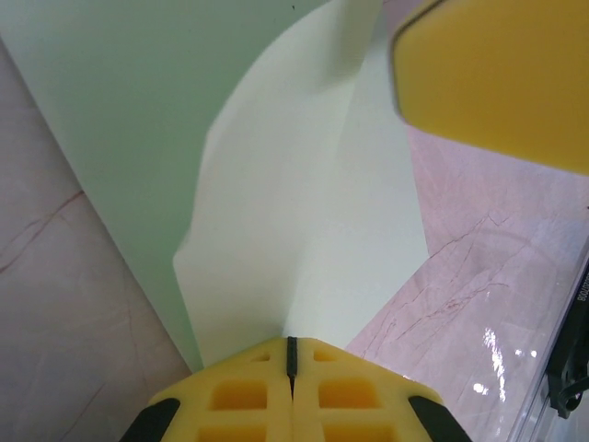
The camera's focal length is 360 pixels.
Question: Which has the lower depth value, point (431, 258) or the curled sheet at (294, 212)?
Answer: the curled sheet at (294, 212)

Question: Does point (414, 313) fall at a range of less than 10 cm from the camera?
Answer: nope

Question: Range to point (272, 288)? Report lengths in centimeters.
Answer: ~9.1 cm

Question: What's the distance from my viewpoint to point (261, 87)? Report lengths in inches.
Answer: ~3.2 in

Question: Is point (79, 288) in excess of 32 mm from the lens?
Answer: yep

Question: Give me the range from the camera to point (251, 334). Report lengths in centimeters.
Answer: ~8.8 cm

